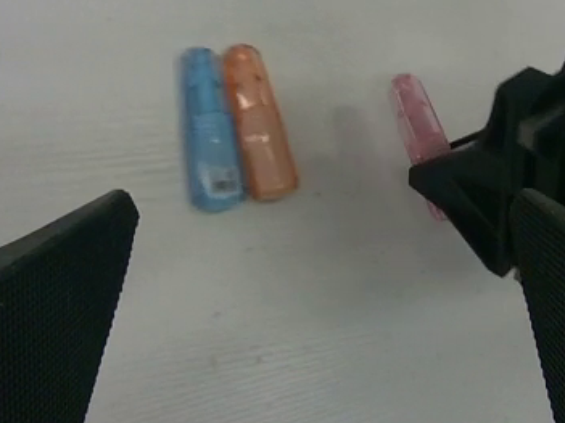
Which way would a fan aimed from the orange marker at [269, 169] at the pink marker at [424, 137] push the air, left or right as seen by the camera? right
If a tool sweeps the pink marker at [424, 137] rightward in the camera image, does the pink marker at [424, 137] get closer to the orange marker at [269, 169]? no
